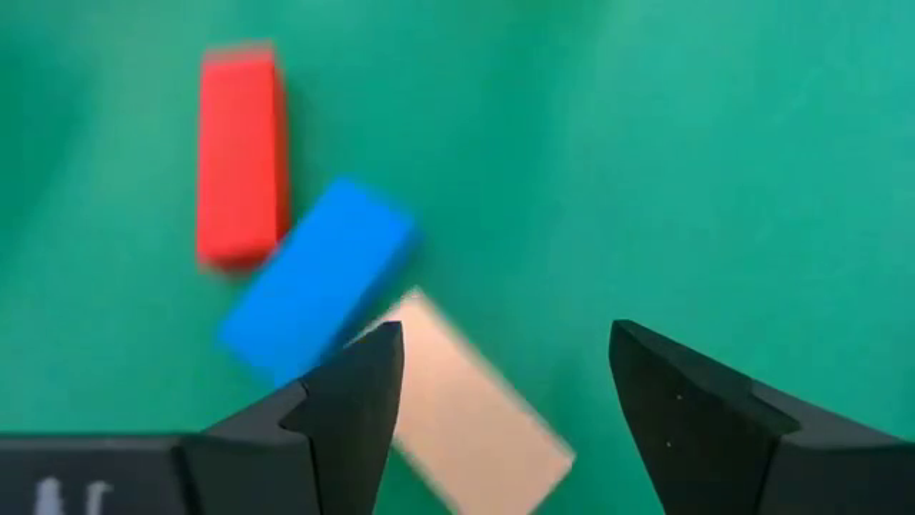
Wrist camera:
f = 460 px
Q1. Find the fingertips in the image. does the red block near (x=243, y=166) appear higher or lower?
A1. higher

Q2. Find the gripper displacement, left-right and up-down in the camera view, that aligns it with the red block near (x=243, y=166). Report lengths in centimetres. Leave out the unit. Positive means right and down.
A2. -7.9, -3.3

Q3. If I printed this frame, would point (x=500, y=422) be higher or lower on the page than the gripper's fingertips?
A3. lower

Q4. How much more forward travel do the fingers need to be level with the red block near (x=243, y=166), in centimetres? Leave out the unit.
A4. 5.0

